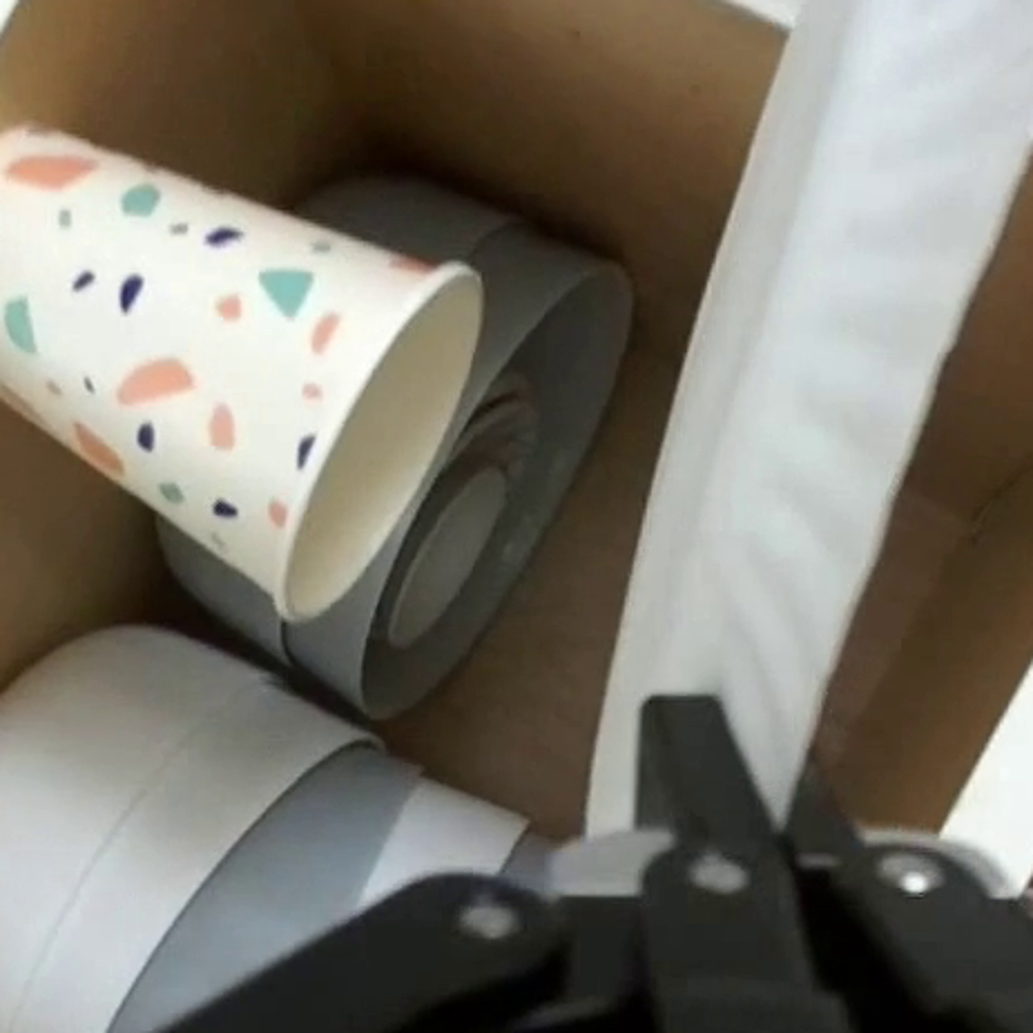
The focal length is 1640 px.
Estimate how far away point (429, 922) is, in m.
0.119
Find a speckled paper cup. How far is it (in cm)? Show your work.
Position in the image: (208, 338)
Edges: (134, 494), (231, 197)
Span in the image = sqrt((231 - 134)**2 + (494 - 197)**2) = 312 px
Actual span ~ 6.9 cm
Distance = focal length * actual span / span in the image = 1640 * 6.9 / 312 = 36.3 cm
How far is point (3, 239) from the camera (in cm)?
36.4
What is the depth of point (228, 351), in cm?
34.4
